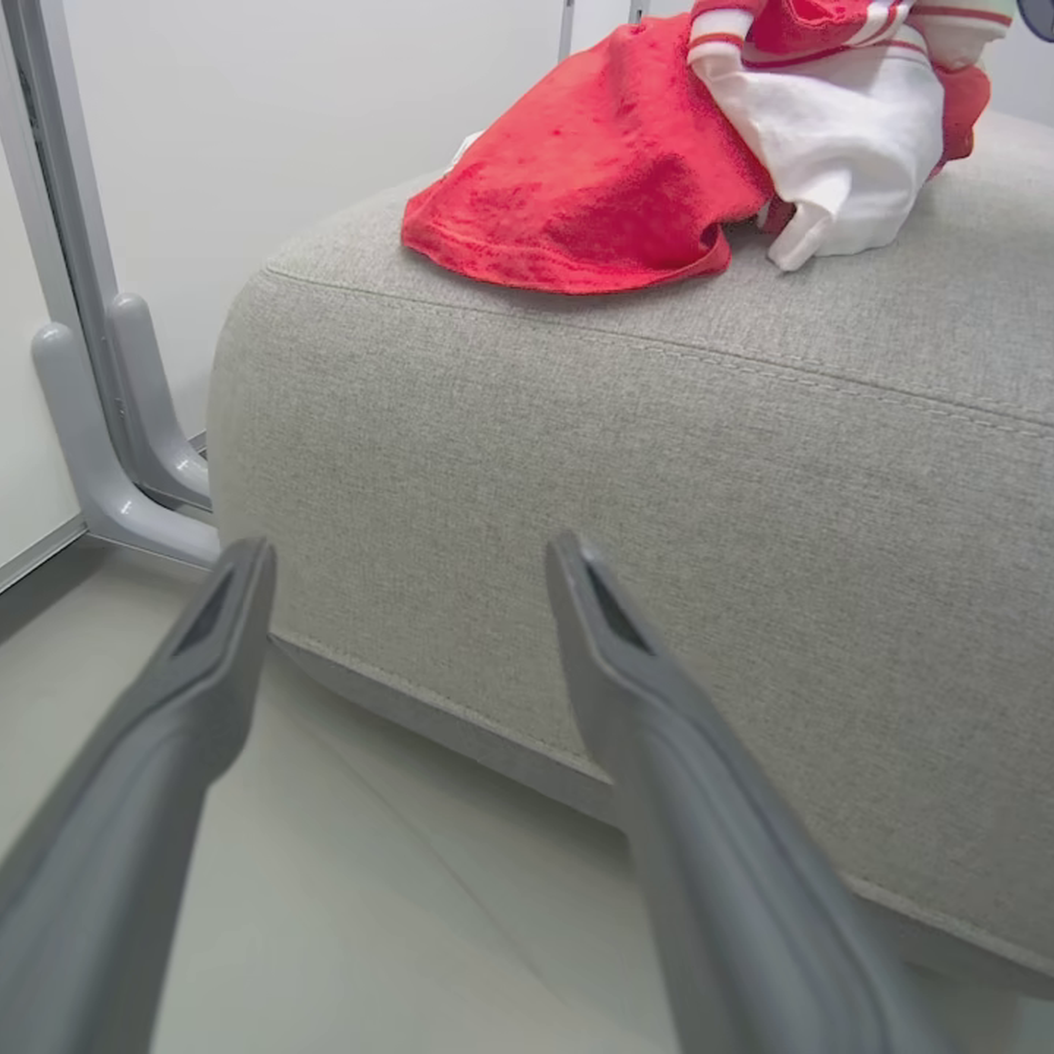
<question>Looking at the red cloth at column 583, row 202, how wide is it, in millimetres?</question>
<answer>127</answer>
